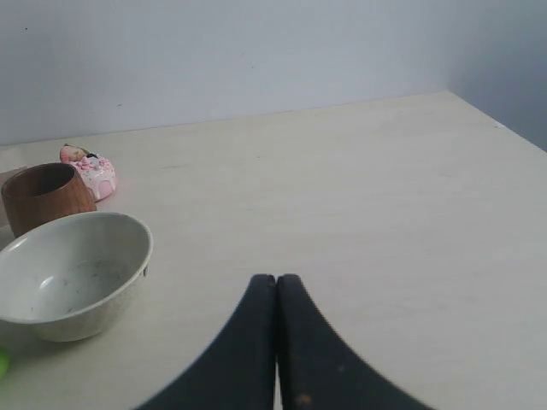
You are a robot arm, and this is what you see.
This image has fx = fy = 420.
Question: How far does the spot at pixel (349, 361) lie from the point of view of this shot? I need it in m. No need to be exact.
Answer: 0.08 meters.

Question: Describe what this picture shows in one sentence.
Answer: A dark gripper reaches over a mostly empty pale table, with a white bowl, a brown round container and a pink patterned item grouped on the left.

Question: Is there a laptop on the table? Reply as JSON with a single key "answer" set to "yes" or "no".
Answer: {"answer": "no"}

Question: does the spot at pixel (85, 284) sit closer to the lens than the spot at pixel (244, 47) does
Reply YES or NO.
Answer: YES.

Question: What's the depth to the white bowl located at (70, 273)? I need it in m. No need to be exact.
Answer: 0.38 meters.

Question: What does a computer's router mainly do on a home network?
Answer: Passes data between devices and the internet

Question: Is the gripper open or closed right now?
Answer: The gripper looks closed, with its two dark fingers together.

